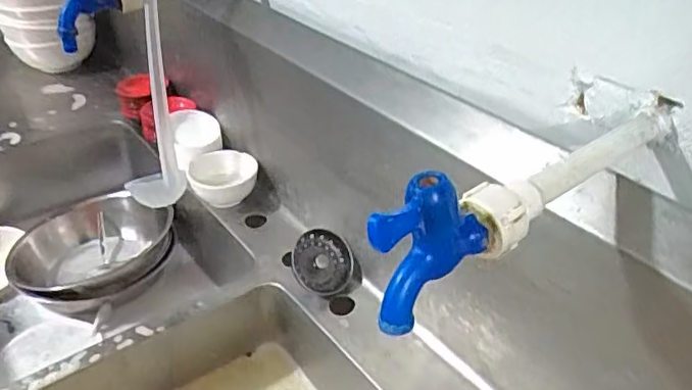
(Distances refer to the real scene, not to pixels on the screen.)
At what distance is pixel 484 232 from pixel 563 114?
8.38 inches

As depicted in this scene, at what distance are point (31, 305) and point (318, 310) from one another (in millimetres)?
472

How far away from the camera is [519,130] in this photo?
20.53 inches

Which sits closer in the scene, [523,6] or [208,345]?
[208,345]

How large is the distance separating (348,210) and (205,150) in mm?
280

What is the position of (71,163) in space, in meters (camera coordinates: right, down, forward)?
(-0.487, -0.055, 1.066)

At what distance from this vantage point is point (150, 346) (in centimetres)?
67.0

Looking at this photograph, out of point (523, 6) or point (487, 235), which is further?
point (523, 6)

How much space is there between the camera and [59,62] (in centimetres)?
118.1

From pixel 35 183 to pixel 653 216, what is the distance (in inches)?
39.23

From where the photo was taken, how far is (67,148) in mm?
1062

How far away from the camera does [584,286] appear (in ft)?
1.530

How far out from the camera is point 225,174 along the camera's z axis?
859mm

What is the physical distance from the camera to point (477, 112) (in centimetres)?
53.5

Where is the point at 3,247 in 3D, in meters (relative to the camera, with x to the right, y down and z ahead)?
(-0.589, 0.090, 1.033)

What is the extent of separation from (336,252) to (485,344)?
0.752 ft

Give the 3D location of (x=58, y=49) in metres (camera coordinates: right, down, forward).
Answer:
(-0.540, -0.273, 1.129)

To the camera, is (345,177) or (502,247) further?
(345,177)

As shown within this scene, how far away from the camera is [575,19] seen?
3.035ft

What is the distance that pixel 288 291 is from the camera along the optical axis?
72.4 cm

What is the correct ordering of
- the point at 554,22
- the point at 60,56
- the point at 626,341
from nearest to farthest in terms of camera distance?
the point at 626,341, the point at 554,22, the point at 60,56

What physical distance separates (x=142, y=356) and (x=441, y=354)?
12.98 inches

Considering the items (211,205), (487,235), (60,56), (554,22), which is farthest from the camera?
(60,56)
